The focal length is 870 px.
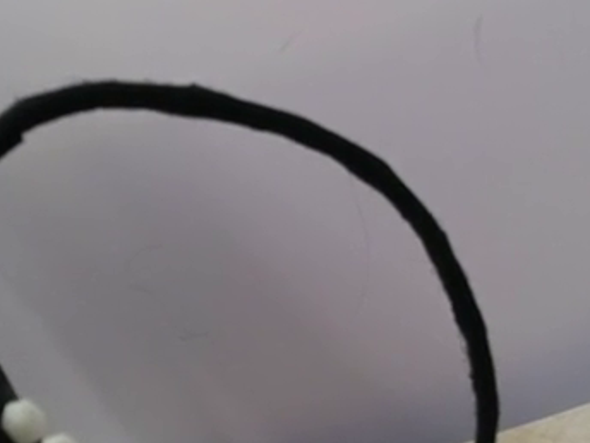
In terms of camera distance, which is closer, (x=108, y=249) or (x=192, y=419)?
(x=108, y=249)

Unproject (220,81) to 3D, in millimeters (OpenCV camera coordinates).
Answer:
(-53, -98, 614)

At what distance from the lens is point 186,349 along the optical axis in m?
0.685

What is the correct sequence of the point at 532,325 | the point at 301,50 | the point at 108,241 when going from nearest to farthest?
the point at 301,50 → the point at 108,241 → the point at 532,325

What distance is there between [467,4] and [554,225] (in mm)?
188

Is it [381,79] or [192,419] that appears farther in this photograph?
[192,419]

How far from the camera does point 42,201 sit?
63.6 centimetres

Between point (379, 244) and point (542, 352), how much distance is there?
0.174 m

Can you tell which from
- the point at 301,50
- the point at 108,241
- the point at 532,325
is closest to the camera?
the point at 301,50

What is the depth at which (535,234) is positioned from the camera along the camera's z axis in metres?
0.669

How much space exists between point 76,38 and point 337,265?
0.834 feet

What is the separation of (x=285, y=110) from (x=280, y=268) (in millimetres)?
122

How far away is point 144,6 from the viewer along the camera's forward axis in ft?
1.944

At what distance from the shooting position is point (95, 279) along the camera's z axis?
25.97 inches

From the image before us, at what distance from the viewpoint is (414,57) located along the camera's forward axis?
615mm

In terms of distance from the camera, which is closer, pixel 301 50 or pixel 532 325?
pixel 301 50

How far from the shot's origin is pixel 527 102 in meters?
0.631

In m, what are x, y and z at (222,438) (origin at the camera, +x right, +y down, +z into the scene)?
(-0.061, 0.180, 0.716)

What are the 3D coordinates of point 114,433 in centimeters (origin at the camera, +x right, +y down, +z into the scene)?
(-15.1, 17.5, 70.9)

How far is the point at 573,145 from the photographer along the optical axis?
64.4cm

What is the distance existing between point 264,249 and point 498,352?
8.41 inches

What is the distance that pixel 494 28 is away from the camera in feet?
2.002

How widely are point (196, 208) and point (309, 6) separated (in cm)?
16.8
